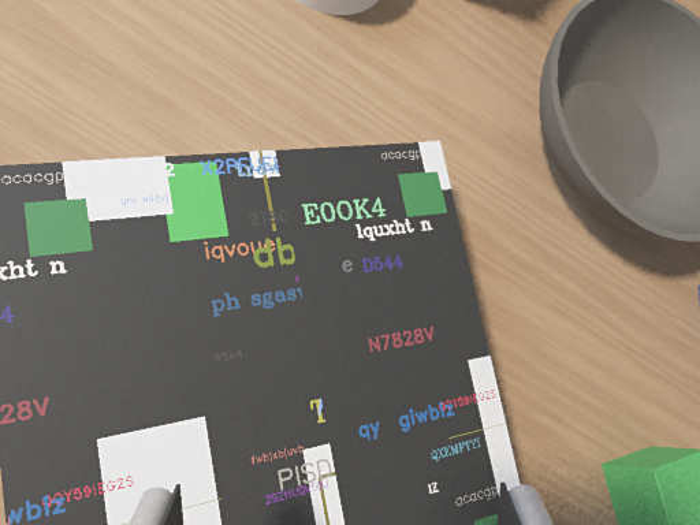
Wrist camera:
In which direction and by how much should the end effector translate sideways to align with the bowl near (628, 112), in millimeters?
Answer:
right: 137 mm
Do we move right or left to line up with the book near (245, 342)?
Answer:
left
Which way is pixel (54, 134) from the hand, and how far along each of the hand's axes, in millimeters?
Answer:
left: 95 mm, up: 63 mm, forward: 110 mm
